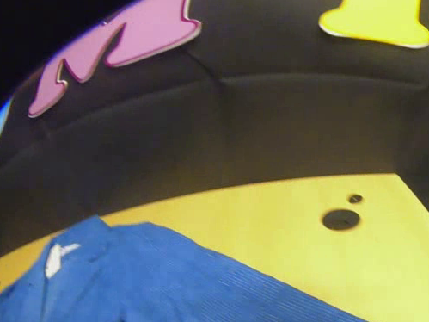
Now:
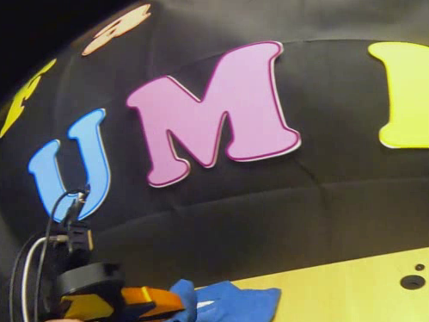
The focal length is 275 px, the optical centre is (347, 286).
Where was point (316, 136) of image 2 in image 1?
[227, 19]
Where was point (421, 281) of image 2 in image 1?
[355, 218]
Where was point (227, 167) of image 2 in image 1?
[105, 76]
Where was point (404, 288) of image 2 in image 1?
[328, 228]
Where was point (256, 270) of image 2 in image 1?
[129, 200]
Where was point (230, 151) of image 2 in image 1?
[111, 58]
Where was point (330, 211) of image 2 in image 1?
[230, 115]
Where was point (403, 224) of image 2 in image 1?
[337, 139]
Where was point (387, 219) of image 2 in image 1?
[314, 131]
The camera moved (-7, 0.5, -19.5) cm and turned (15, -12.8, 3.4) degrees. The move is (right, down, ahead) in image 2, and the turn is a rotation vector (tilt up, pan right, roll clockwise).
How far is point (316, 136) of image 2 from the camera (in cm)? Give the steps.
Same point in image 1: (227, 19)
Lens distortion: too large to triangulate
Depth by eye ≈ 46.8 cm
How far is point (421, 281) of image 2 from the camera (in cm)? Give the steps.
Same point in image 1: (355, 218)
Lens distortion: too large to triangulate
Depth by eye ≈ 58.4 cm
